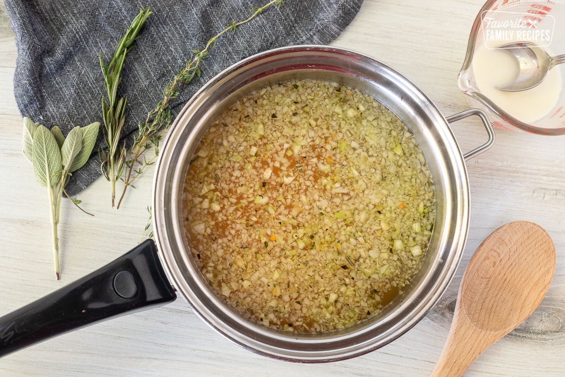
Can I get the width of the sage leaf near (45,158)?
Approx. 0.020 m.
Tell me the distance from the viewpoint to the sage leaf near (45,158).
Approx. 0.330 m.
Teleop here, how wide is the sage stem so I can set the jaws?
Approx. 0.004 m.
If I'm looking through this camera, how far away is the sage stem?
Approx. 0.343 m.
Which is of larger size, the sage stem or the sage leaf near (45,158)?
The sage stem.
